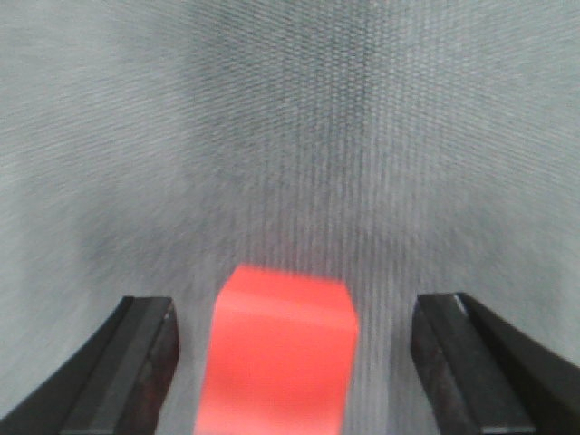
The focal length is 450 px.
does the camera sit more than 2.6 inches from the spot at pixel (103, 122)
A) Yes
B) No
A
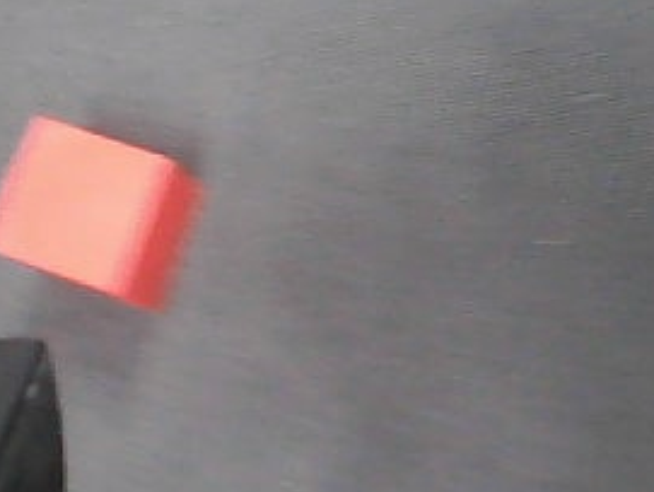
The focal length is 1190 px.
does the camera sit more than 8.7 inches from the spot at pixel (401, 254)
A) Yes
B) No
A
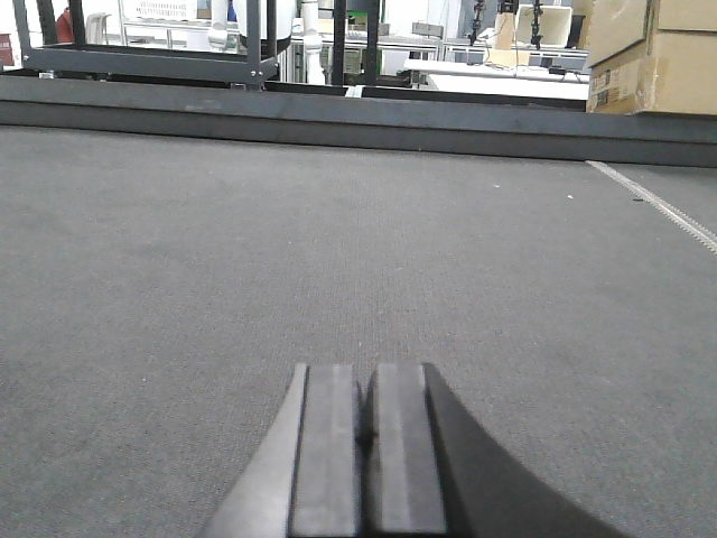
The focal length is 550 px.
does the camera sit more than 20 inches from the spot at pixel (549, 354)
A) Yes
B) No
B
